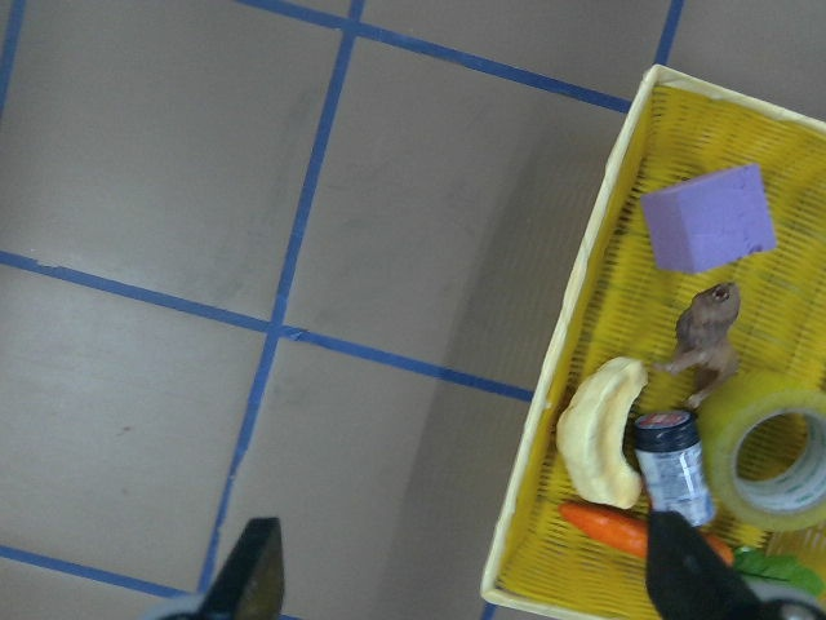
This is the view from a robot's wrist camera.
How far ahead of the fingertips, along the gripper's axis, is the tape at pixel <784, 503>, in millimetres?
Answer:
287 millimetres
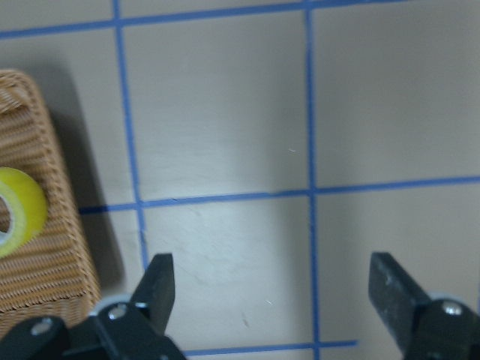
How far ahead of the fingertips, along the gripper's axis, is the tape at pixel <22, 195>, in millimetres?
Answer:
258 millimetres
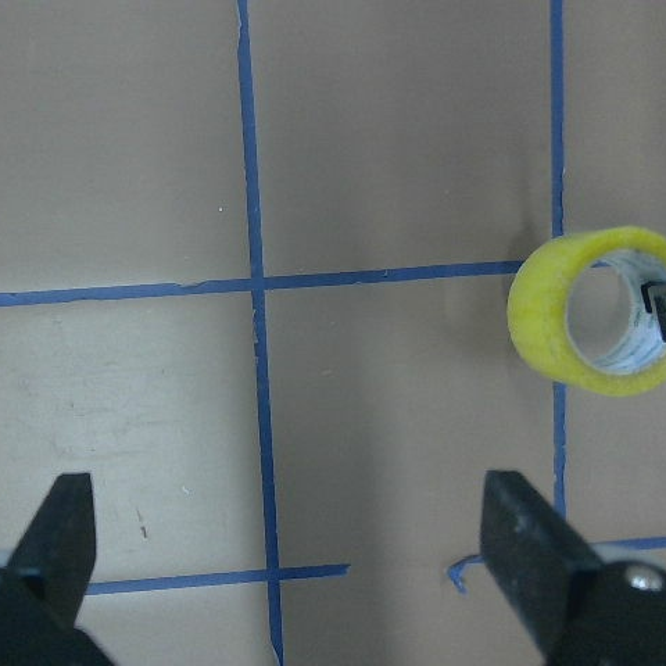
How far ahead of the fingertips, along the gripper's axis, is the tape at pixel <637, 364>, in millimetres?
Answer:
302 millimetres
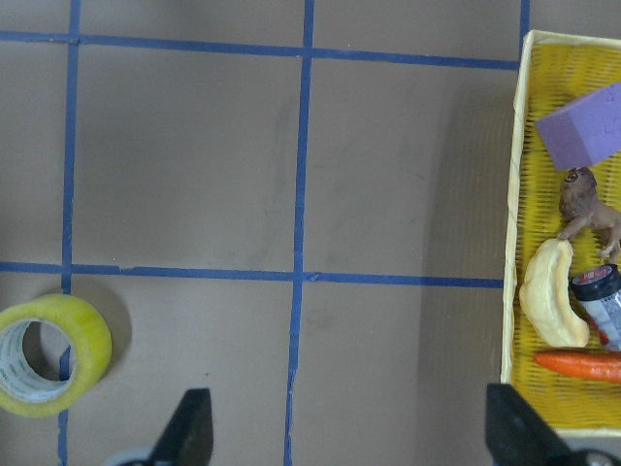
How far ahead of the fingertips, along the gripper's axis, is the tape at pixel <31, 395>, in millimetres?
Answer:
267 millimetres
